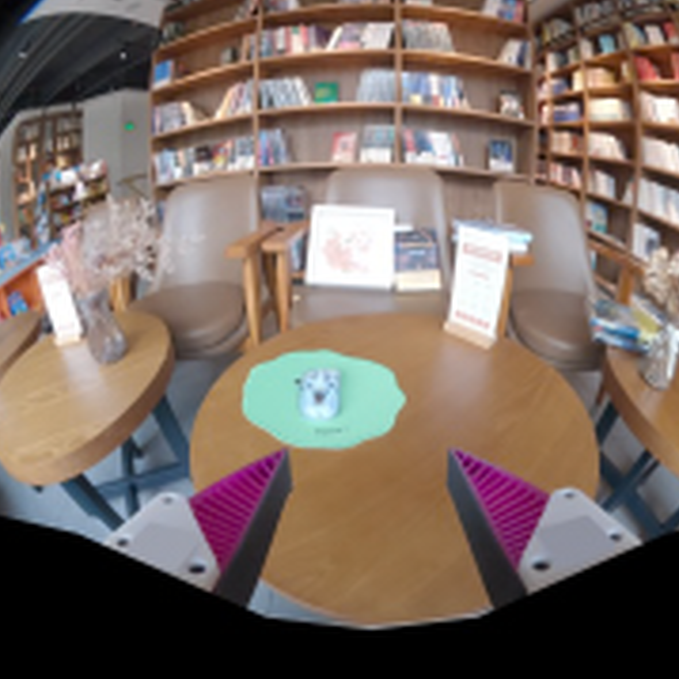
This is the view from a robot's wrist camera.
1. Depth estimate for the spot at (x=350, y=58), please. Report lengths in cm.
Roughly 149.7 centimeters.
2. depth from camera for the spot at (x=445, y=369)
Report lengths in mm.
Approximately 549 millimeters.
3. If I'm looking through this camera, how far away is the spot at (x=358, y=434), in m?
About 0.434 meters.
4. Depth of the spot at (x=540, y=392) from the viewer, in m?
Depth: 0.475 meters.
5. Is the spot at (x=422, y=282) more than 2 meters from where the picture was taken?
no
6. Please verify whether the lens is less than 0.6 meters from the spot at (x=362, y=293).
no
